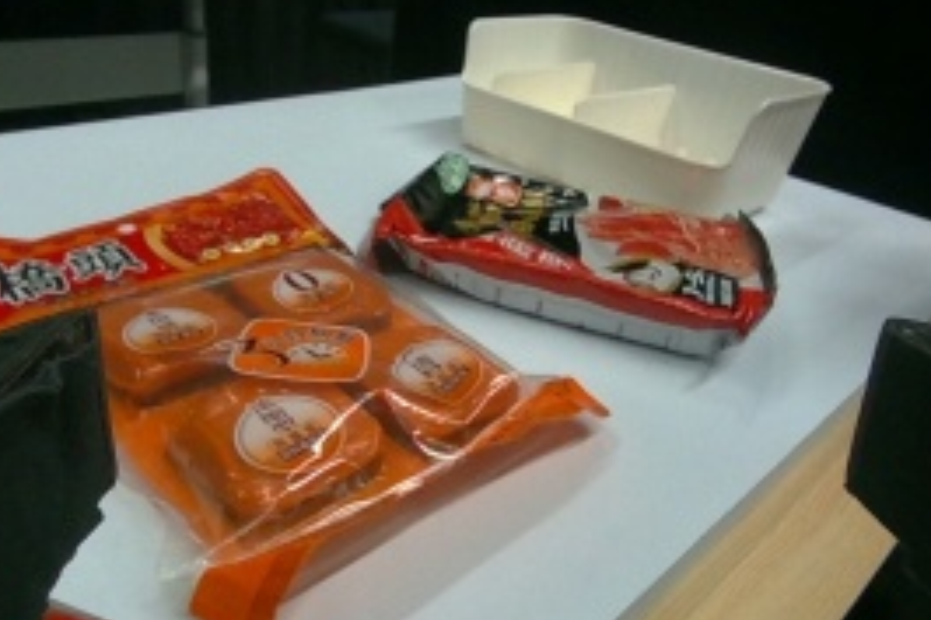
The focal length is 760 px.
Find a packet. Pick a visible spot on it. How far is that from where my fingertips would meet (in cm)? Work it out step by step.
Where the fingertips would meet: at (474, 366), depth: about 11.4 cm
Packet: at (652, 274), depth: about 36.1 cm
Forward = object depth - fingertip depth = 36.1 - 11.4 = 24.7 cm
Right of the fingertips: about 10.6 cm
Down from the fingertips: about -2.7 cm
Total distance = sqrt(forward^2 + right^2 + down^2) = sqrt(24.7^2 + 10.6^2 + (-2.7)^2) = 27.0 cm
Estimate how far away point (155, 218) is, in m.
0.397
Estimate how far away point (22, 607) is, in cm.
7.1
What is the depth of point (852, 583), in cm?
27.1
